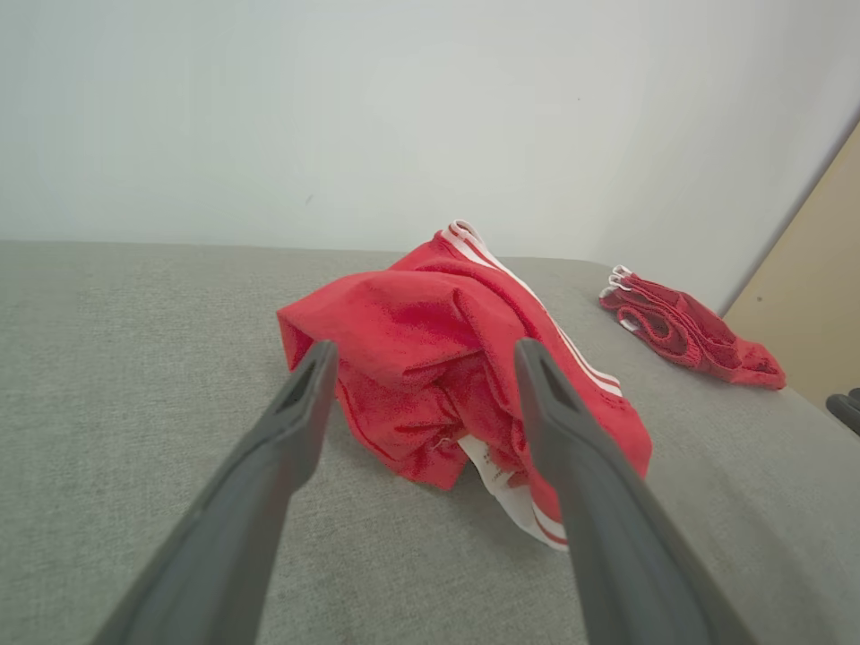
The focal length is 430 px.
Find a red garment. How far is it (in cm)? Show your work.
Position in the image: (660, 314)
Edges: (610, 281), (765, 387)
Span in pixels = √((765 − 610)² + (387 − 281)²) = 188 px
Physical span ≈ 18.8 cm
Depth = focal length × physical span / span in pixels = 430 × 18.8 / 188 = 43.0 cm
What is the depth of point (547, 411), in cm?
8.3
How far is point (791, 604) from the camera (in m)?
0.24
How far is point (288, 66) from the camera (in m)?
0.47
